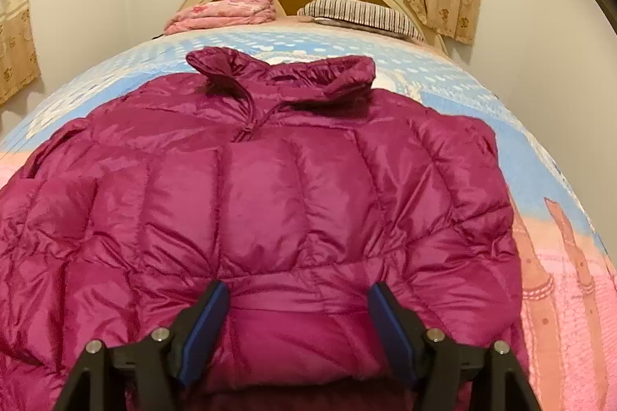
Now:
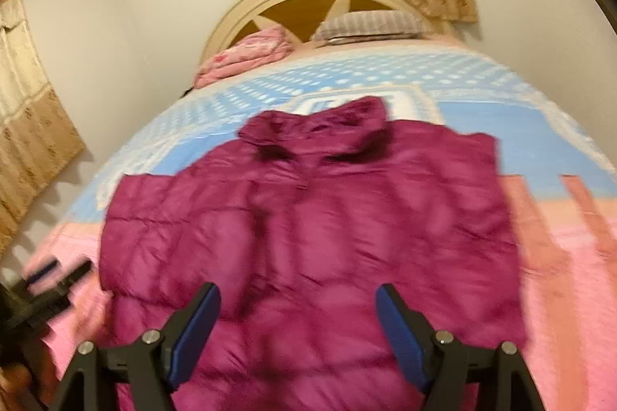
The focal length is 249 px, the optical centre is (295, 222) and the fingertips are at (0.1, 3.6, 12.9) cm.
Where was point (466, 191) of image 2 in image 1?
[463, 176]
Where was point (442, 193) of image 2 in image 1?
[432, 172]
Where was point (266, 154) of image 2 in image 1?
[213, 89]
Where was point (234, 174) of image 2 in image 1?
[168, 103]
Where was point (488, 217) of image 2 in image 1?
[488, 214]
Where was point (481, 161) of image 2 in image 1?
[479, 146]
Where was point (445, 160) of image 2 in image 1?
[436, 135]
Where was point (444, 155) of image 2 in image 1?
[434, 129]
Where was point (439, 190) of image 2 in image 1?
[428, 167]
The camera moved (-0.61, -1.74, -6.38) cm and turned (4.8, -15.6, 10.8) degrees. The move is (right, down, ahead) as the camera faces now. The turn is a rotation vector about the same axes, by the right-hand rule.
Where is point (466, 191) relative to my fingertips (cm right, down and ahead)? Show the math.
Same point in image 1: (463, 176)
Lens distortion: large, but it mostly cancels out here
Corrected for the turn = (463, 176) rotated by (-4.8, 15.6, -10.8) degrees = (568, 143)
Parallax in x = 568 − 466 = 102 px
Pixels from centre = 568 − 295 = 273 px
Depth = (focal length × move right − pixels from centre × move ahead) ÷ parallax = (249 × (-0.61) − 273 × (-6.38)) ÷ 102 = (-151.89 − (-1741.74)) ÷ 102 = 1589.85 ÷ 102 = 15.6 cm
Right of the camera ≈ 13.0 cm
Down from the camera ≈ -2.3 cm
Offset = (right, down, depth) − fingertips = (13.0, -2.3, 15.6) − (0.1, 3.6, 12.9) = (12.9, -5.9, 2.7) cm
Between the fingers? no
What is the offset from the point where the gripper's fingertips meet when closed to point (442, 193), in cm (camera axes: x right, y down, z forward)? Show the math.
Same point in image 1: (432, 172)
Lens distortion: large, but it mostly cancels out here
Corrected for the turn = (432, 172) rotated by (-4.8, 15.6, -10.8) degrees = (521, 148)
Parallax in x = 521 − 442 = 79 px
Pixels from centre = 521 − 295 = 226 px
Depth = (focal length × move right − pixels from centre × move ahead) ÷ parallax = (249 × (-0.61) − 226 × (-6.38)) ÷ 79 = (-151.89 − (-1441.88)) ÷ 79 = 1289.99 ÷ 79 = 16.3 cm
Right of the camera ≈ 11.1 cm
Down from the camera ≈ -2.1 cm
Offset = (right, down, depth) − fingertips = (11.1, -2.1, 16.3) − (0.1, 3.6, 12.9) = (11.0, -5.7, 3.4) cm
Between the fingers? no
